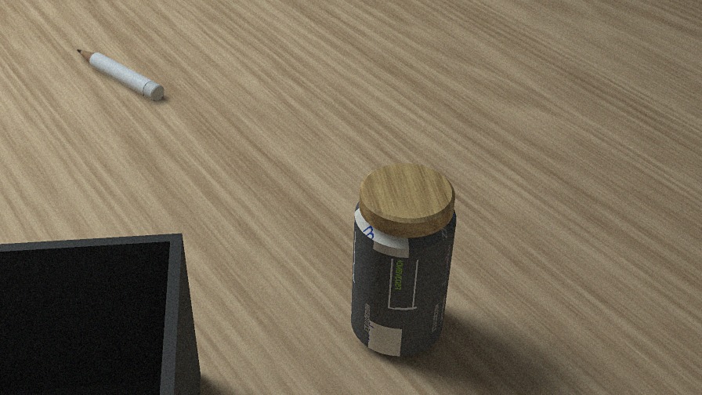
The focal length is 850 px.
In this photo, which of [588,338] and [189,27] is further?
[189,27]

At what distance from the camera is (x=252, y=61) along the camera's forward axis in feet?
2.863

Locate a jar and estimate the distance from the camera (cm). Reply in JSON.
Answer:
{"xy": [402, 258], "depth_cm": 50.7}

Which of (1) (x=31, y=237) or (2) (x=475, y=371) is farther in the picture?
(1) (x=31, y=237)

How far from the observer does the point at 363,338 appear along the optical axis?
22.30 inches

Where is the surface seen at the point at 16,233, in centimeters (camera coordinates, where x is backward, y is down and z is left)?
(-65.6, 2.8, 25.8)

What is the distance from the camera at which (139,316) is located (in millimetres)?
507

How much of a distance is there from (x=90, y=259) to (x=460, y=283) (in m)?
0.272

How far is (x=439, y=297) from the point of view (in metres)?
0.543

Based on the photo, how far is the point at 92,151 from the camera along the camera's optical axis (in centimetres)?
74.3

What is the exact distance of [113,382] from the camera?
54.0 cm

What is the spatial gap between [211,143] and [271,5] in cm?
27.9

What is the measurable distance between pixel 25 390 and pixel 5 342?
45 millimetres

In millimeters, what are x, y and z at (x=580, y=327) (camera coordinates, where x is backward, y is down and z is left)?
(-594, 90, -160)

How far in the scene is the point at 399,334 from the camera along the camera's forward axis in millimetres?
548

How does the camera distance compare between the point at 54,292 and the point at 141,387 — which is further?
the point at 141,387

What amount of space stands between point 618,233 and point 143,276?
38.0 cm

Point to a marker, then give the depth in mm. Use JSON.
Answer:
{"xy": [124, 75], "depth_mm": 818}

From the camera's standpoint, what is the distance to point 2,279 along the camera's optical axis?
47.7cm
